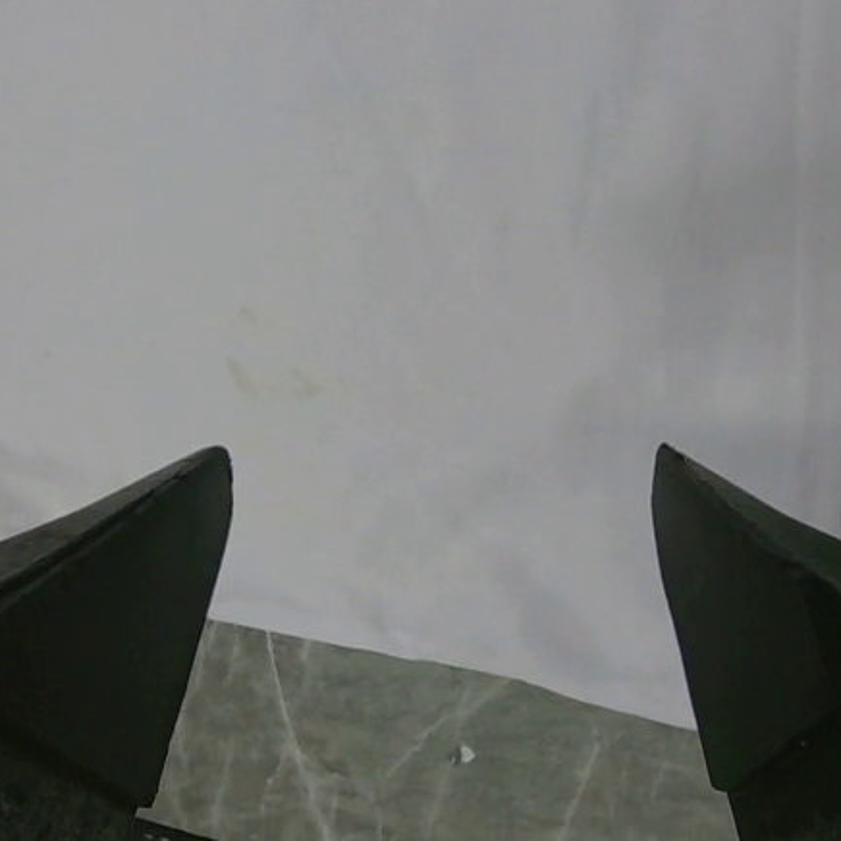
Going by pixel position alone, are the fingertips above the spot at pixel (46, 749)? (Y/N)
Y.
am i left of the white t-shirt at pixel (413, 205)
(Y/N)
N
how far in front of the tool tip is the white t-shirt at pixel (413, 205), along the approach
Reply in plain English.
Counting only the direction the gripper points, the white t-shirt at pixel (413, 205) is ahead of the jaw tips by 5.9in.
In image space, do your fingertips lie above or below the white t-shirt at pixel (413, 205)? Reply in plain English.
In the photo, the fingertips are below the white t-shirt at pixel (413, 205).
